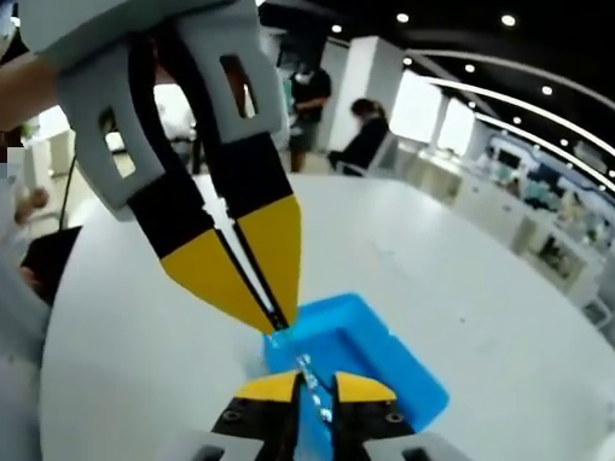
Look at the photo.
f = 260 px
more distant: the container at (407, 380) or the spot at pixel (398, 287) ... spot at pixel (398, 287)
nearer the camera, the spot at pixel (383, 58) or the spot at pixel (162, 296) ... spot at pixel (162, 296)
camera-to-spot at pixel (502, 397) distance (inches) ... 8.9
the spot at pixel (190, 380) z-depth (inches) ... 8.4
